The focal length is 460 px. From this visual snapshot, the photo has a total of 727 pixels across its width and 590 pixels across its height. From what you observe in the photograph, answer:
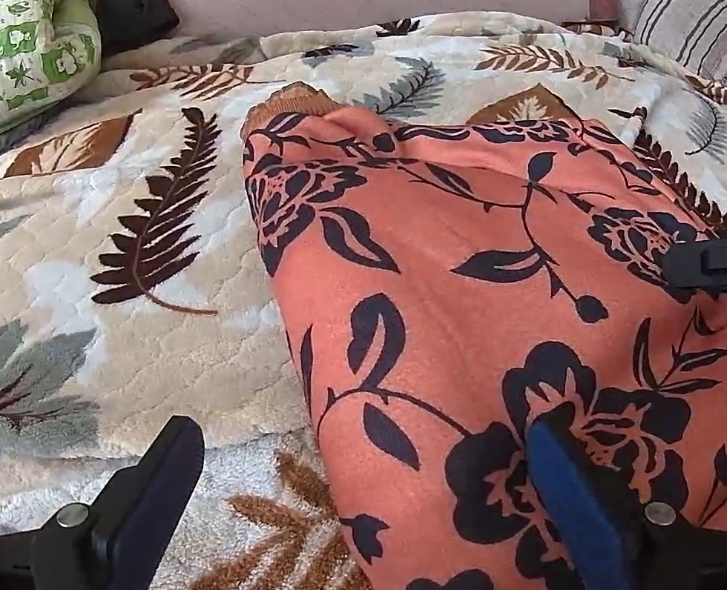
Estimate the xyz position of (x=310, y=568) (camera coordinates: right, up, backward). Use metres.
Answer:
(-0.017, -0.087, -0.124)

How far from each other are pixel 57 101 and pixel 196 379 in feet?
1.252

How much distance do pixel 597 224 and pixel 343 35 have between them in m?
0.445

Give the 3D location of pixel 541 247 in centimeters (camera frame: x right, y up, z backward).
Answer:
(6.4, 1.7, -15.3)

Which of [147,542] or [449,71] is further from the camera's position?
[449,71]

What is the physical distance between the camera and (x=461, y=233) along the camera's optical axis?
15.1 centimetres

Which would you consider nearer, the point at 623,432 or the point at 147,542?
the point at 147,542

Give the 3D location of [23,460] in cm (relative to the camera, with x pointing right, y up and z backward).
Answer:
(-13.9, -6.8, -13.8)

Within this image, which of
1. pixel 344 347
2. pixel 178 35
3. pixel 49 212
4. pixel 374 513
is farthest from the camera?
pixel 178 35

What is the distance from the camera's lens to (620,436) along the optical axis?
11.3 centimetres

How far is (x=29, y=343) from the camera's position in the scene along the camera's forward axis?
0.186m

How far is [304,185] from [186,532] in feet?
0.448

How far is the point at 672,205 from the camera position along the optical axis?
0.631 feet

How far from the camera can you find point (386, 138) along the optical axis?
8.92 inches

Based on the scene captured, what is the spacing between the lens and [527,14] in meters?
0.532

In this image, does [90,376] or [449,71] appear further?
[449,71]

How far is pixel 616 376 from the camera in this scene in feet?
0.416

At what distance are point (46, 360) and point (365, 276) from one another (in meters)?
0.165

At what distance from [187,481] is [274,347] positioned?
3.69 inches

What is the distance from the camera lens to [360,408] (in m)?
0.115

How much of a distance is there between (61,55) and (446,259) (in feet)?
1.377

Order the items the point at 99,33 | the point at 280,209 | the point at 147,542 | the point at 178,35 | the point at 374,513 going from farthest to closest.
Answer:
the point at 178,35 → the point at 99,33 → the point at 280,209 → the point at 374,513 → the point at 147,542

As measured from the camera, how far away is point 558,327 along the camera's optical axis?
131 mm
